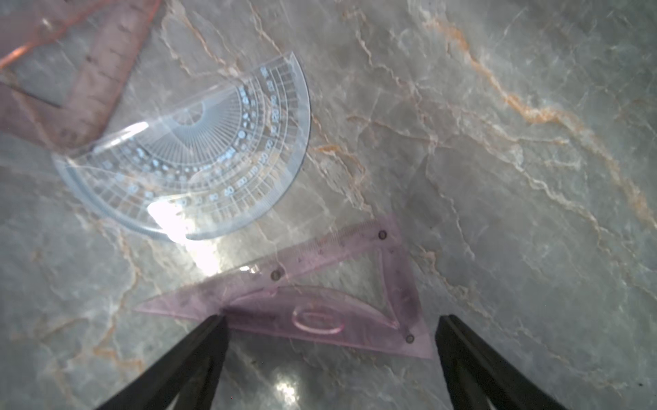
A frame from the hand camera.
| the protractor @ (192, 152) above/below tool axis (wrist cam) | Up by 6.0 centimetres. |
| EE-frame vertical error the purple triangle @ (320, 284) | Up by 0.8 centimetres. |
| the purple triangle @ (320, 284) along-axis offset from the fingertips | 1.6 centimetres. |
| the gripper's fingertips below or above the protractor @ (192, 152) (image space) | Below. |
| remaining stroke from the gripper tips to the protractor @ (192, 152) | 3.5 centimetres. |
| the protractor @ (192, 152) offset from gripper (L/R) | Left by 6.1 centimetres. |
